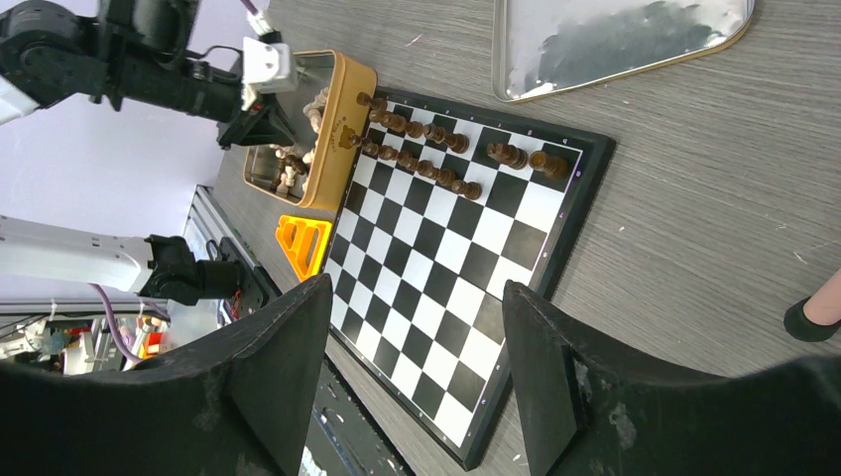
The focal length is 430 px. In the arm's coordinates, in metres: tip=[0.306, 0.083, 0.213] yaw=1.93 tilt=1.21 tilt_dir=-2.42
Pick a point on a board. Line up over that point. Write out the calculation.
Board: pixel (430, 248)
Going straight down, the gripper lands at: (615, 303)
Error right in the image ≈ -0.157 m
Error up in the image ≈ 0.054 m
Image right, in the arm's axes = (cos(yaw), sin(yaw)) = (cos(1.93), sin(1.93)) = (-0.352, 0.936)
Image up, in the arm's axes = (-sin(yaw), cos(yaw)) = (-0.936, -0.352)
Move = error right * image right + error up * image up = -0.157 * (-0.352, 0.936) + 0.054 * (-0.936, -0.352) = (0.005, -0.166) m
New position = tip + move = (0.306, 0.083) + (0.005, -0.166) = (0.311, -0.083) m
Length of the move = sqrt(0.005^2 + (-0.166)^2) = 0.166 m
Lined up to begin with (within 0.02 m)? 0.166 >= 0.02, so no
